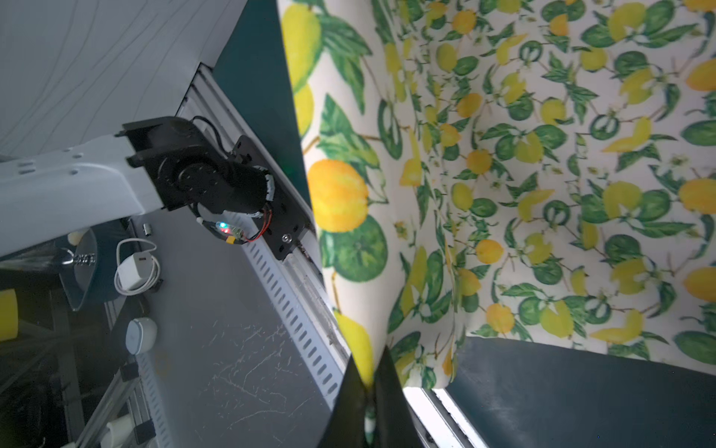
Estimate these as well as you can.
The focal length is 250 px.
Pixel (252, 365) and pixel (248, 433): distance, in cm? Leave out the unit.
8.3
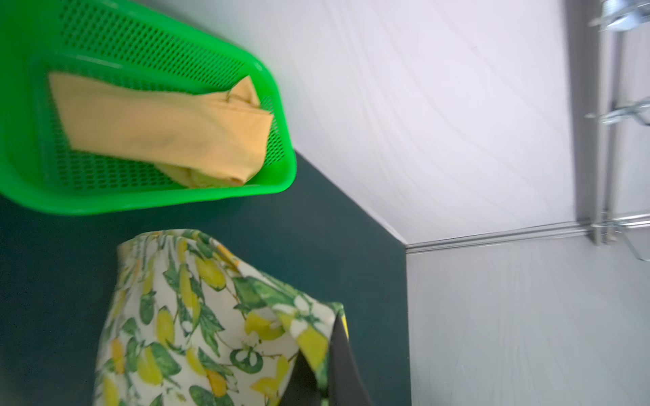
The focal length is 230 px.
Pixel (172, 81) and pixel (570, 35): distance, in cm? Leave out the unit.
62.7
